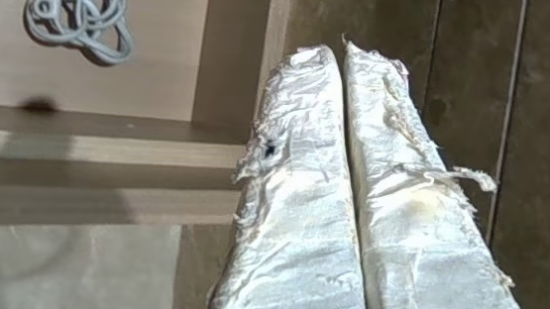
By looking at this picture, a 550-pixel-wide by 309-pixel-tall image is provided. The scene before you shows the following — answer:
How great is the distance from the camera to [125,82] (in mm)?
582

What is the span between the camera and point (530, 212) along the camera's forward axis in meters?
0.431

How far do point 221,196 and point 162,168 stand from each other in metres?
0.053

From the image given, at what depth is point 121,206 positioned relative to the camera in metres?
0.432

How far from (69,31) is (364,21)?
267 mm

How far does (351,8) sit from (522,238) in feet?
0.942

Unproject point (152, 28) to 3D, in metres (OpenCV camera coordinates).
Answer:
(-0.114, -0.117, 0.584)

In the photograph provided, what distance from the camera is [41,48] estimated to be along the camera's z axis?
0.541m

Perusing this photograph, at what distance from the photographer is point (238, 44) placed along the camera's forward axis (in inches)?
21.62

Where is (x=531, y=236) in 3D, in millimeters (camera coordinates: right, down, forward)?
(172, 54, 429)

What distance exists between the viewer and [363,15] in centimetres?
60.1

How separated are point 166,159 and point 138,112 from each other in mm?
111

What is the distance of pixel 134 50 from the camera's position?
58.0cm

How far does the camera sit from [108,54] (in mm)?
557

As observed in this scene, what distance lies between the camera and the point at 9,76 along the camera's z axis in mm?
532

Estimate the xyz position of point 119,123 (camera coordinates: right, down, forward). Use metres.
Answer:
(-0.134, -0.027, 0.549)
